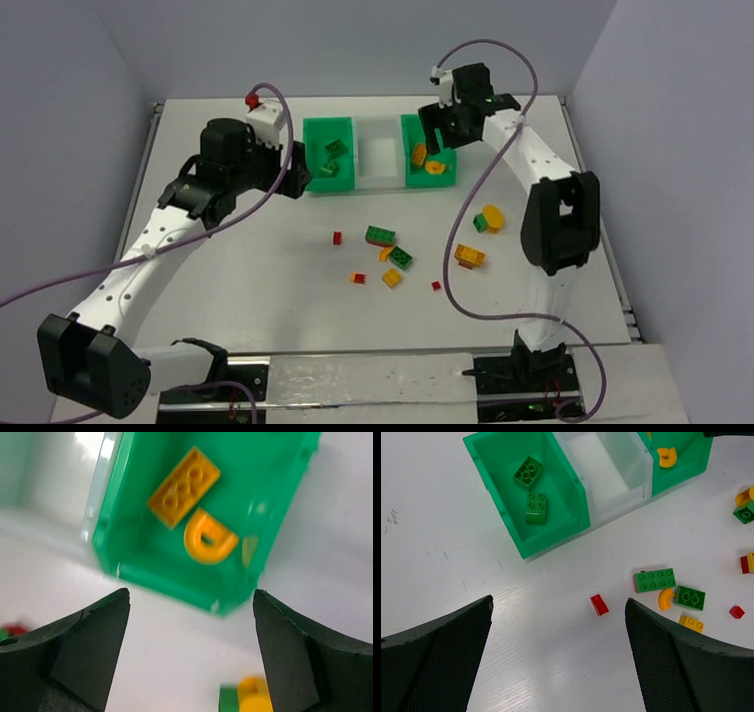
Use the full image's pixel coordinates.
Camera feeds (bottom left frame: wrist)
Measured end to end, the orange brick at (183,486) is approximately 66 mm.
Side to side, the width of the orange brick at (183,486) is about 33 mm.
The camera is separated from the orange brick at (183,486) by 230 mm.
